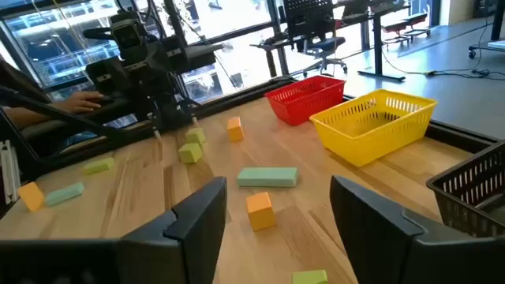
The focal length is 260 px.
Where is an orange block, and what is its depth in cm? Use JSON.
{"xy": [30, 193], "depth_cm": 47.5}
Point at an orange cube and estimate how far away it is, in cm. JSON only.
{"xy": [235, 131], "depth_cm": 53.5}
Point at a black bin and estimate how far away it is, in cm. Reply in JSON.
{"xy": [467, 186], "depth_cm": 25.6}
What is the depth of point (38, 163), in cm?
62.1
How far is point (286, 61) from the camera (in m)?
3.392
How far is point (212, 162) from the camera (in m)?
0.482
